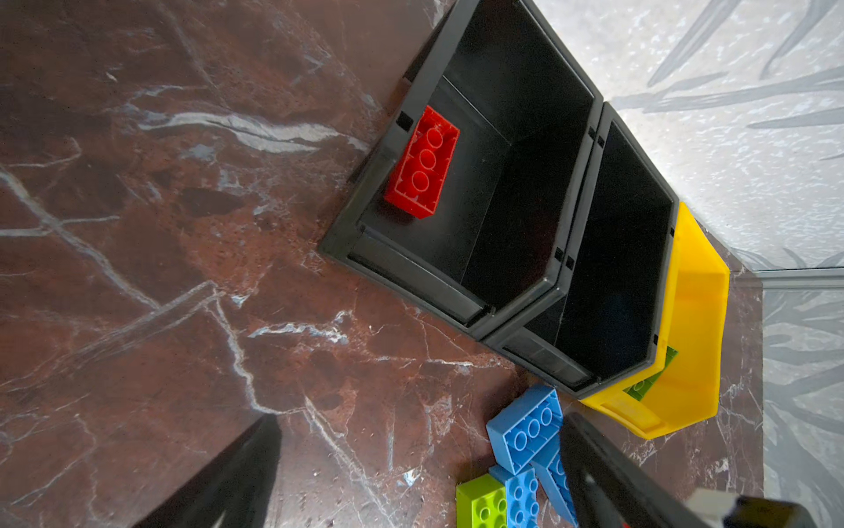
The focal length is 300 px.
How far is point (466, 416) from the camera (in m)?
0.229
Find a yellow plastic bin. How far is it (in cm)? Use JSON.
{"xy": [681, 398], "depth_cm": 28.4}
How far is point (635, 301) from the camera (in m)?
0.240
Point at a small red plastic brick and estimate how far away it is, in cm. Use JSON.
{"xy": [417, 178], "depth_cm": 19.8}
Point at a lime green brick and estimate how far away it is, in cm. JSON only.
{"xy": [482, 497], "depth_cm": 20.8}
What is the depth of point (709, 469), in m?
0.427
